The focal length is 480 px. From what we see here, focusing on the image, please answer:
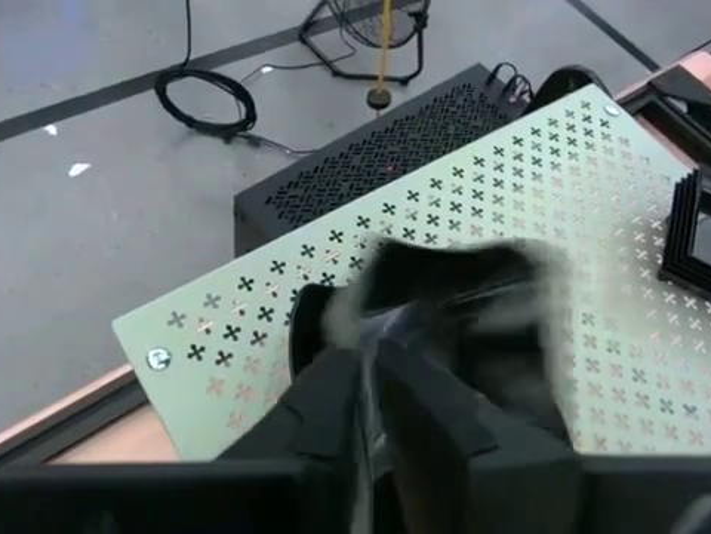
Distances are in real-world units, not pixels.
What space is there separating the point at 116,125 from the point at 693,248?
4.971 feet

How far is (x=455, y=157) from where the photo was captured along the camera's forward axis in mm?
246

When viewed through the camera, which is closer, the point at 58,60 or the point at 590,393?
the point at 590,393

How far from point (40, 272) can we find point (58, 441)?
3.596 feet

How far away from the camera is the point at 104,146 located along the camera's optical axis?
1.352 metres

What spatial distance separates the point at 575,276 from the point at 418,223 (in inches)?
2.95

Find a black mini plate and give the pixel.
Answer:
(461, 297)

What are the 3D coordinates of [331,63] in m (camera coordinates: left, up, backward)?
(0.089, 0.708, -1.671)

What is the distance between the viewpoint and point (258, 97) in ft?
5.096

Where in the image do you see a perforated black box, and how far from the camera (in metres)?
(374, 149), 0.784 metres

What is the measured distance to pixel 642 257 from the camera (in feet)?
0.781

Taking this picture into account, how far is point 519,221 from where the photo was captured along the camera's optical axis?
23.4cm

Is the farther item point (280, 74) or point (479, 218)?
point (280, 74)

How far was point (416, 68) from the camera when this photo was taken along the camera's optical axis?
1.685 m

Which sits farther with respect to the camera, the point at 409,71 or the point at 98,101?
the point at 409,71

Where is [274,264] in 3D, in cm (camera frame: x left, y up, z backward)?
(3.5, 0.1, -20.2)

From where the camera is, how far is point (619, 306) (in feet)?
0.728

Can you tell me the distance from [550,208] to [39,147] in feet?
4.920

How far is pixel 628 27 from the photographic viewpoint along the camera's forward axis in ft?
6.739
